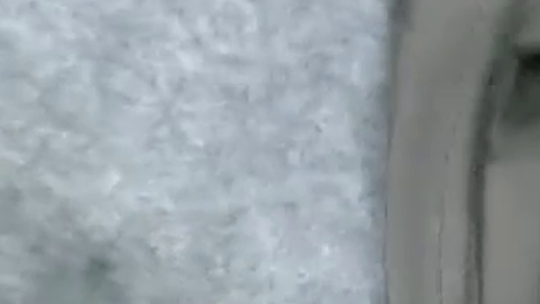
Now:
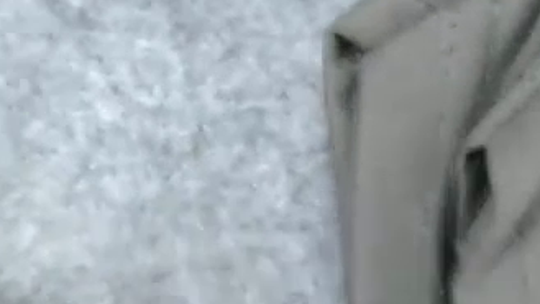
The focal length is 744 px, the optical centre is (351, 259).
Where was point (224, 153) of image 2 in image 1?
[294, 96]
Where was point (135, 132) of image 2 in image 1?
[213, 80]
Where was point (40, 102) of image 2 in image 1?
[126, 55]
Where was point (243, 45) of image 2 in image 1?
out of view
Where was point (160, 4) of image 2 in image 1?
out of view
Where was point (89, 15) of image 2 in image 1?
out of view
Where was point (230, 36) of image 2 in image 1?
out of view
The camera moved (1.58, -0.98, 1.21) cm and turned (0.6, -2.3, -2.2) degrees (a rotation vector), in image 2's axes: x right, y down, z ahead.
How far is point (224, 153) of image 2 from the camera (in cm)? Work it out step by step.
Same point in image 1: (294, 96)
Lens distortion: small
Without the rotation = (294, 96) rotated by (-0.6, 2.3, 2.2) degrees = (330, 103)
Disparity in x = 330 - 224 = 106 px
Pixels from centre = 330 - 351 = -21 px
Depth = (focal length * move right - pixels from centre * move ahead) / disparity = (744 * 1.58 - (-21) * 1.21) / 106 = (1175.52 - (-25.41)) / 106 = 1200.93 / 106 = 11.3 cm
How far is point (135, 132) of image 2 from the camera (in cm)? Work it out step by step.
Same point in image 1: (213, 80)
Lens distortion: small
Without the rotation = (213, 80) rotated by (-0.6, 2.3, 2.2) degrees = (251, 85)
Disparity in x = 251 - 135 = 116 px
Pixels from centre = 251 - 351 = -100 px
Depth = (focal length * move right - pixels from centre * move ahead) / disparity = (744 * 1.58 - (-100) * 1.21) / 116 = (1175.52 - (-121)) / 116 = 1296.52 / 116 = 11.2 cm
